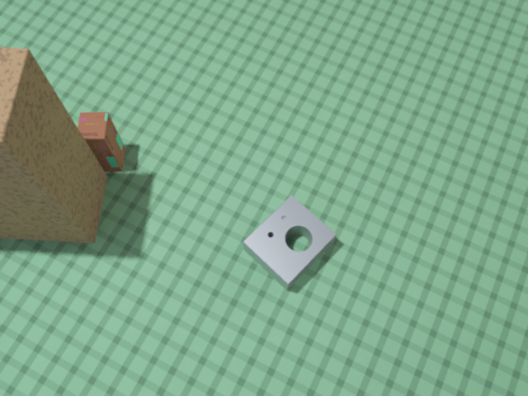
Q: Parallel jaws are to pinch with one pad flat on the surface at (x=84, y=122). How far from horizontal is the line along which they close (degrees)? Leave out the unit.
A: 90
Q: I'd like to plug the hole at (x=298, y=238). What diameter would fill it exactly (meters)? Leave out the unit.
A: 0.030
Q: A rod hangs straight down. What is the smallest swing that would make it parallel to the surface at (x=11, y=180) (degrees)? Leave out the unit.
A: 0
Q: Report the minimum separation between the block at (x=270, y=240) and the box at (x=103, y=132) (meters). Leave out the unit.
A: 0.178
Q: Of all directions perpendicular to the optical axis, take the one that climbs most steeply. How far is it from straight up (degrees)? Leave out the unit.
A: 67
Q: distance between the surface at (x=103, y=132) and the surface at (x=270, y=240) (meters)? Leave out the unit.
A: 0.214
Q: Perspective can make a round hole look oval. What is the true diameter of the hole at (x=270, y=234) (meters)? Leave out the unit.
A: 0.007
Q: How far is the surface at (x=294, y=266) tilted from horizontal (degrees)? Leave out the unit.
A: 0
